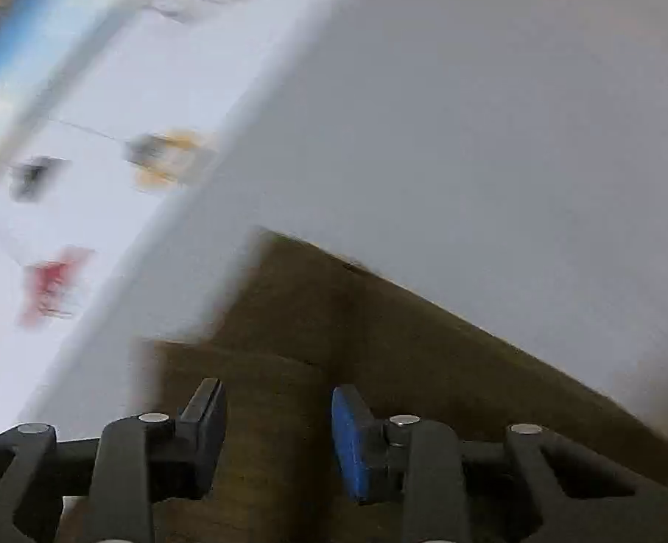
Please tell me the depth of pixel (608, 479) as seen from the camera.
The depth at pixel (608, 479) is 3.0 inches.
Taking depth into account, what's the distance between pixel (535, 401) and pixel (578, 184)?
Pixel (535, 401) and pixel (578, 184) are 4.3 inches apart.
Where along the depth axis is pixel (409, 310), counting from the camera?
Seen from the camera, pixel (409, 310) lies at a depth of 9.9 inches.
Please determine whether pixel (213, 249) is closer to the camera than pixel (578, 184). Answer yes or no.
No
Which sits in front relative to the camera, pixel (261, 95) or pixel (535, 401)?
When pixel (261, 95) and pixel (535, 401) are compared by distance to the camera, the closer is pixel (535, 401).
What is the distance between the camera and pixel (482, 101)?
In camera coordinates, pixel (482, 101) has a depth of 11.7 inches.
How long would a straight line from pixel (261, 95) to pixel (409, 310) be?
Measured point to point, pixel (261, 95) and pixel (409, 310) are 8.3 inches apart.
